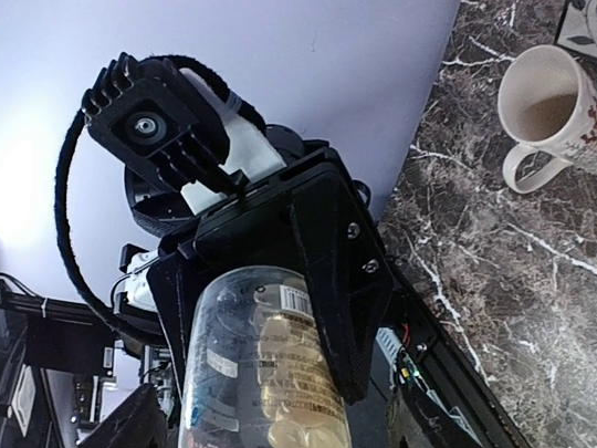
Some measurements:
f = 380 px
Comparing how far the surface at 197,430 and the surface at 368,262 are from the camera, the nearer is the surface at 197,430.
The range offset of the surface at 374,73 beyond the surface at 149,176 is 477mm.
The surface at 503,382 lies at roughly 401mm from the camera.
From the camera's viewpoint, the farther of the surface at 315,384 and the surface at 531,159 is the surface at 531,159.
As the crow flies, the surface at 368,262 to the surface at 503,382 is 380mm.
